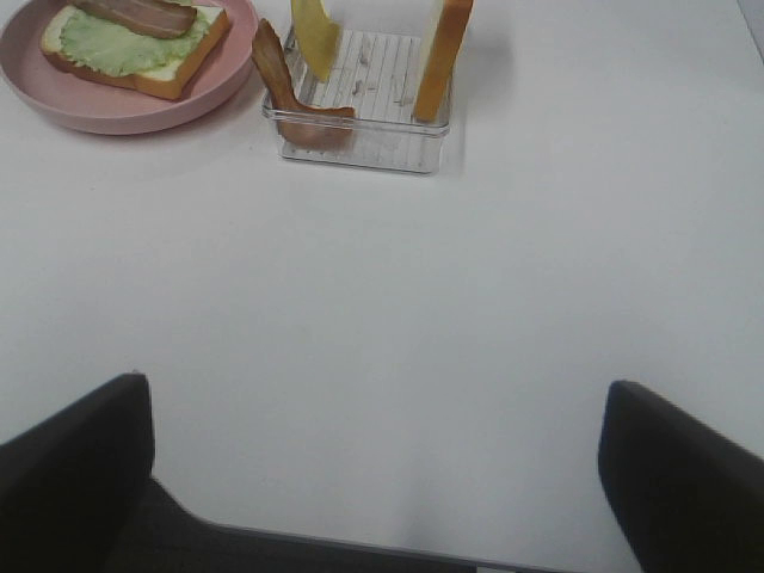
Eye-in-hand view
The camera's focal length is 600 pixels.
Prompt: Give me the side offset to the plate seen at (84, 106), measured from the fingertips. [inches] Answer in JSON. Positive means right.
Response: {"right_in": -8.8}

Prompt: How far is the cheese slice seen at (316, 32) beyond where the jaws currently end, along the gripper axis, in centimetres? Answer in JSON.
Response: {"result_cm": 43.8}

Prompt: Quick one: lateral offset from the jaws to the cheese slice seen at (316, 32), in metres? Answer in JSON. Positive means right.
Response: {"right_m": -0.046}

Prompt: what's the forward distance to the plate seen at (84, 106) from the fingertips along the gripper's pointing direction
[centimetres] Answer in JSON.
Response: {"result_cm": 38.7}

